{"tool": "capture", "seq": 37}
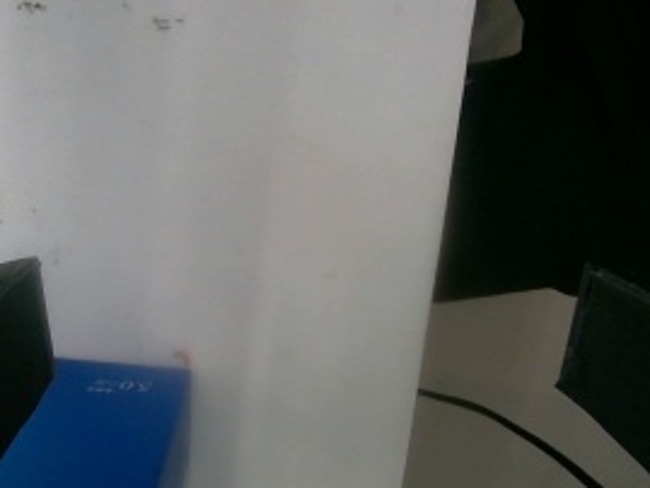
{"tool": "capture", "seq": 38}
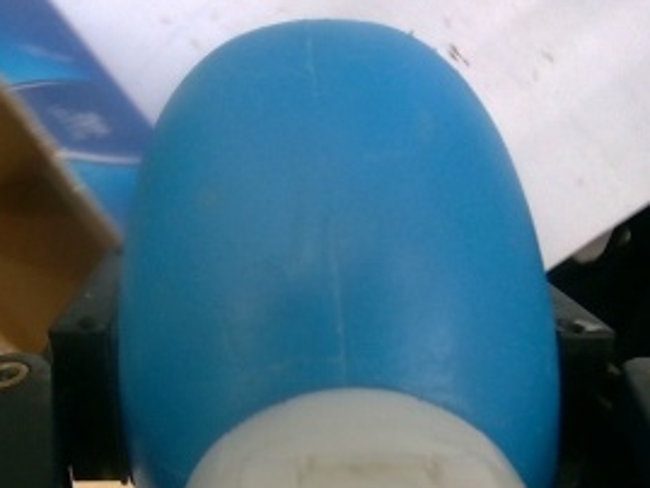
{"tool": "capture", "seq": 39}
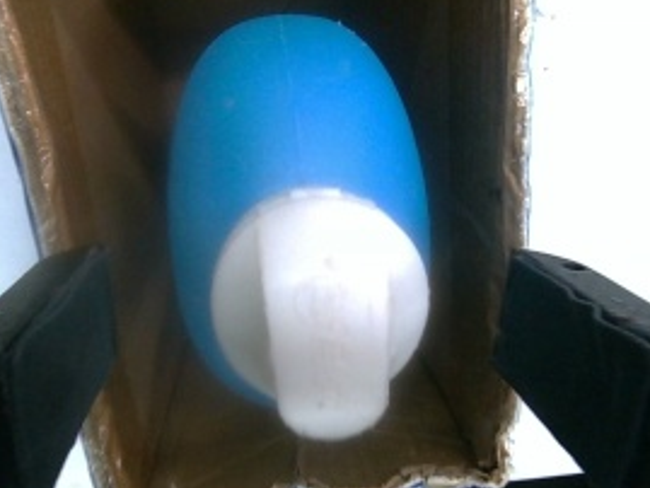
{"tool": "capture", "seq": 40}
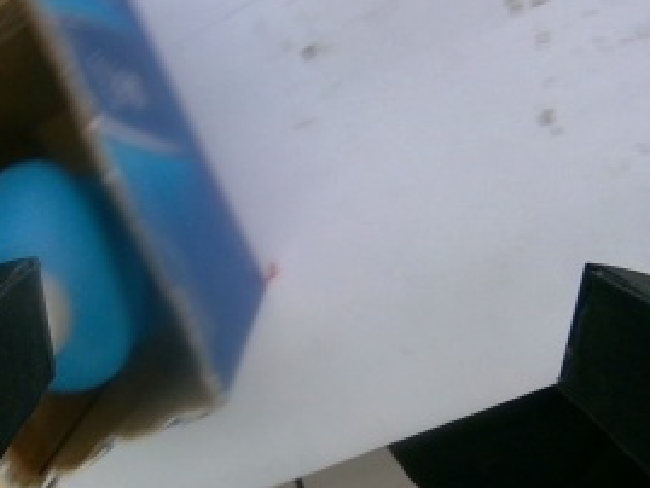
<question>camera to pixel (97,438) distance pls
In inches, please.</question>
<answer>8 in</answer>
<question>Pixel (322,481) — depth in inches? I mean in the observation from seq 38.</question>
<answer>2 in</answer>
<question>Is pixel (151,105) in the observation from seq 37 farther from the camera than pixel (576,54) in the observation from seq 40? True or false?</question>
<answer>false</answer>
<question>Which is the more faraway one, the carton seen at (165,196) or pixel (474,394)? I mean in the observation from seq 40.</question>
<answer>pixel (474,394)</answer>
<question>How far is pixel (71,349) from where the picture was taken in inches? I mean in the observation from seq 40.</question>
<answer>6 in</answer>
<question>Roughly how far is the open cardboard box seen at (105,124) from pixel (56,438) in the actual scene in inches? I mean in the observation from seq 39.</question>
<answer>4 in</answer>
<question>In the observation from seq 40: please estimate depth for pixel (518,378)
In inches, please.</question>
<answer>14 in</answer>
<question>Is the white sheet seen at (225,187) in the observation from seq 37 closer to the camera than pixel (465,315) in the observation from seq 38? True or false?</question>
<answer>false</answer>
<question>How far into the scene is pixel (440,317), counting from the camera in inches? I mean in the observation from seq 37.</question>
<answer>40 in</answer>
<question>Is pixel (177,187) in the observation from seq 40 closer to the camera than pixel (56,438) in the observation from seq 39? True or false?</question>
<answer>false</answer>
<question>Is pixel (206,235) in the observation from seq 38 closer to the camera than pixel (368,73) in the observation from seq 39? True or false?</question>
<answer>true</answer>
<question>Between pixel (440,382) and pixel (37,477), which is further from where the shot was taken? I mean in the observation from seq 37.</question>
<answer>pixel (440,382)</answer>
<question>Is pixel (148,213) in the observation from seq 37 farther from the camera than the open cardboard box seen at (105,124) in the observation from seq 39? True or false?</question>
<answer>true</answer>
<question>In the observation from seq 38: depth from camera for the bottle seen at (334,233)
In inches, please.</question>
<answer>3 in</answer>
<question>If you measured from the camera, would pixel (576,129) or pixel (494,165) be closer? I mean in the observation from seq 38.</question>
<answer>pixel (494,165)</answer>
